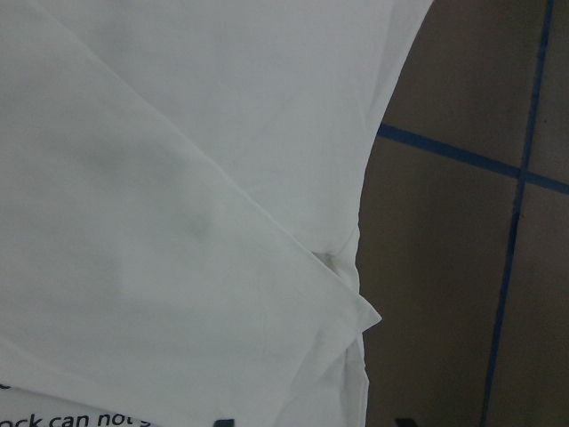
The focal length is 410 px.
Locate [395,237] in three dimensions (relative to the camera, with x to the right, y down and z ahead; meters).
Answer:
(0.085, 0.017, 0.320)

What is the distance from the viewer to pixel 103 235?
8.56 inches

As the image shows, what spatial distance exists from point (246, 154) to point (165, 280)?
8.8 centimetres

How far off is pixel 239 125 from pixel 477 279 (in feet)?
0.845

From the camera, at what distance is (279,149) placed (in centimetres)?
26.1

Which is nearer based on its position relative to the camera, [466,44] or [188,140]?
[188,140]

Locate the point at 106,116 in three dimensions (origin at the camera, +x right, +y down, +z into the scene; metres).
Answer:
(-0.092, -0.051, 0.214)

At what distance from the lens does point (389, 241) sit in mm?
318

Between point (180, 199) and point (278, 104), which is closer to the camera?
point (180, 199)

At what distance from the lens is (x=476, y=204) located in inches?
14.20

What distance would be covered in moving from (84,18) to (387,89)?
0.635 ft

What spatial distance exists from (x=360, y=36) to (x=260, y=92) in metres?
0.088

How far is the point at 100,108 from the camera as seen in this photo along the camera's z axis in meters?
0.212

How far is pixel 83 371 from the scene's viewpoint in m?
0.219

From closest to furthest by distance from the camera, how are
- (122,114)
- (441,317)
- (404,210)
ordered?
(122,114) → (404,210) → (441,317)

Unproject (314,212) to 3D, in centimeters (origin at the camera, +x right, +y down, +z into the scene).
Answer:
(2.0, -0.3, 27.7)

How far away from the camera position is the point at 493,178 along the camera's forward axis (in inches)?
14.51

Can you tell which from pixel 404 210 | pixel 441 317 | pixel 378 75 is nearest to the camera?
pixel 378 75

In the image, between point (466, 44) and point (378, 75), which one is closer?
point (378, 75)

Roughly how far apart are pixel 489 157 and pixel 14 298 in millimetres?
364

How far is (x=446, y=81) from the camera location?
0.333 metres

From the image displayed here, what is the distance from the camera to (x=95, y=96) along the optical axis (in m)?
0.211

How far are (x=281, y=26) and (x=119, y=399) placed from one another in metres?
0.239
